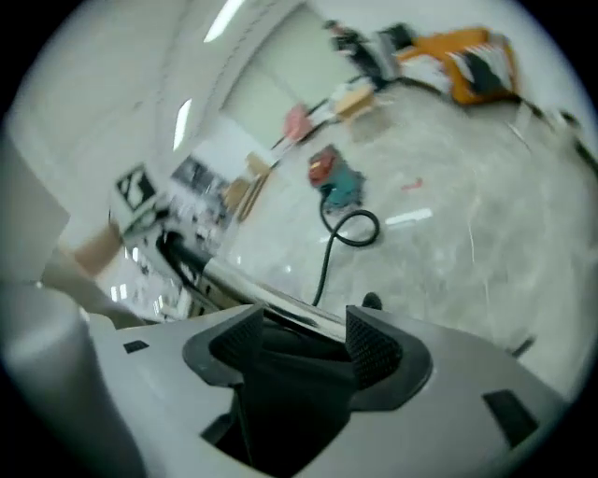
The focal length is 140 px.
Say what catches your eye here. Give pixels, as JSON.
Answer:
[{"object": "shiny tube", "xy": [270, 296]}]

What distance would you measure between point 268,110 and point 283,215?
131.44 inches

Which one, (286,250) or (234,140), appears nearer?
(286,250)

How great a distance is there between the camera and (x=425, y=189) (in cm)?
68.6

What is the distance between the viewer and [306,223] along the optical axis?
1.537 m

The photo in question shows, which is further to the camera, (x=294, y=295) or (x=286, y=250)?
(x=286, y=250)

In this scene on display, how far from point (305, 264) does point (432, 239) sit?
0.962m

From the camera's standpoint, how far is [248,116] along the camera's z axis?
3195 millimetres

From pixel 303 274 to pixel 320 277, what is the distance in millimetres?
203

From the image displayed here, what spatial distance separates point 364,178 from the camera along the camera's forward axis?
114.9cm

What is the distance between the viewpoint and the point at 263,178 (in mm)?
4972

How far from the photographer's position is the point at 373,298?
2.155 ft

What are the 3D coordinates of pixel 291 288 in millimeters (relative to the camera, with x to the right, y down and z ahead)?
(-82, 448, 1264)

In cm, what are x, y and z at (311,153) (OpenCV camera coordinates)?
(23.6, -174.2, 260.5)

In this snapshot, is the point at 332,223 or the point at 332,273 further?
the point at 332,223

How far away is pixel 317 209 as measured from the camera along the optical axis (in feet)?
4.930

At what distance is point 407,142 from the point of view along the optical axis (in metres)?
0.921

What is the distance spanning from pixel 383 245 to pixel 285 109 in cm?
421.6
